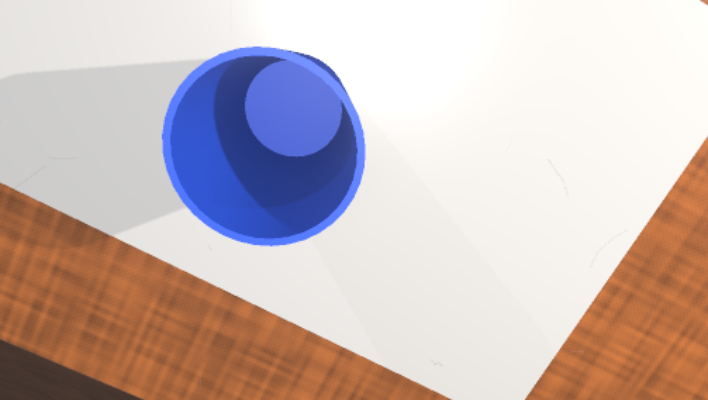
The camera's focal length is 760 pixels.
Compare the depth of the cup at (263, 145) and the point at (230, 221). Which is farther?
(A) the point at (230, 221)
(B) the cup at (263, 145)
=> (B) the cup at (263, 145)
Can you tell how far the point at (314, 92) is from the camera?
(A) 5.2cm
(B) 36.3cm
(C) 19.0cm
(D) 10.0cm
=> (B) 36.3cm
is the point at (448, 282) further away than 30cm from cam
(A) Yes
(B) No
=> (A) Yes
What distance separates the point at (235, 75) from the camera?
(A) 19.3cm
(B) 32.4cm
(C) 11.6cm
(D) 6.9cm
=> (B) 32.4cm
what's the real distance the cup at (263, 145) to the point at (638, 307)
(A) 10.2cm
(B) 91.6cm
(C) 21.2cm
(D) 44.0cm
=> (C) 21.2cm
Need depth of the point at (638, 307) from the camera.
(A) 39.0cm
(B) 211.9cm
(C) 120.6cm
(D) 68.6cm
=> (A) 39.0cm
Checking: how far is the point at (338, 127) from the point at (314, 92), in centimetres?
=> 2.0cm
